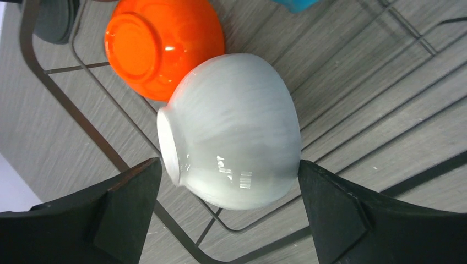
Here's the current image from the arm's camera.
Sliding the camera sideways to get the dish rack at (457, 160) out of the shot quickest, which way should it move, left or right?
left

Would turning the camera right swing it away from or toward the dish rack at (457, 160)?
toward

